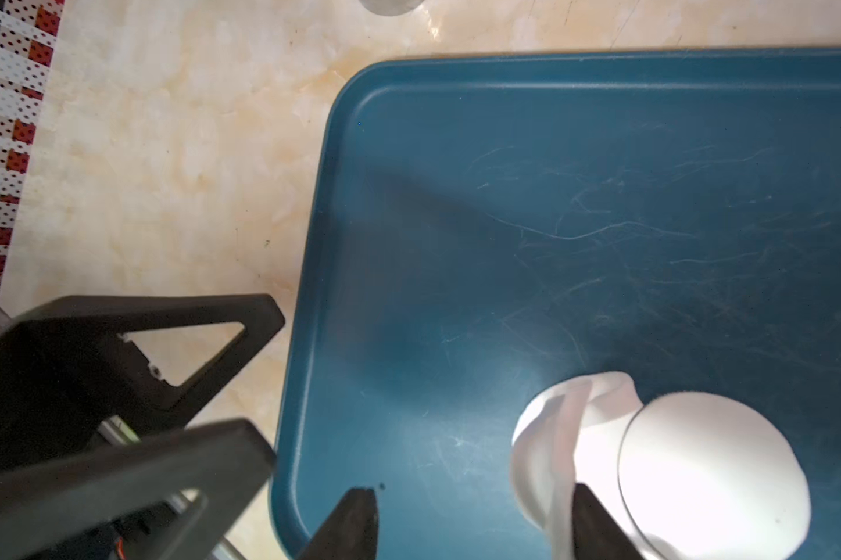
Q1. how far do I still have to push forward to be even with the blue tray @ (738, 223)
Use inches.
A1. About 3.5 in.

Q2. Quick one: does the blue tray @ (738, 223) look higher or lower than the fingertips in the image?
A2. Higher.

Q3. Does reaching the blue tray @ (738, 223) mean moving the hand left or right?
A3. Right.

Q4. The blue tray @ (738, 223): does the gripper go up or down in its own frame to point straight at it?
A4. Up.

